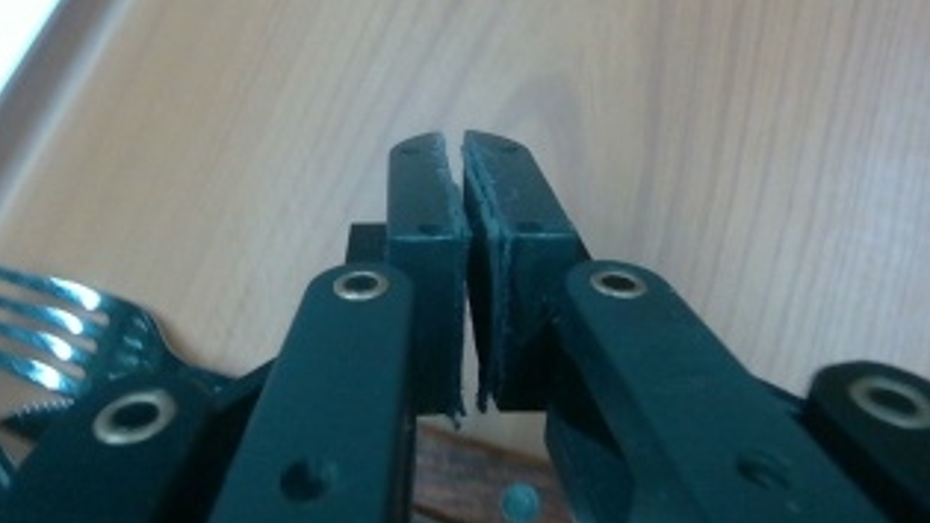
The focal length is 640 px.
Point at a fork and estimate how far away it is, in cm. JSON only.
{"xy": [57, 320], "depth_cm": 14.8}
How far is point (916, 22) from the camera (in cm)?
12.4
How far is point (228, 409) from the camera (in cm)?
6.5
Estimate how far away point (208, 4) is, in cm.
17.8
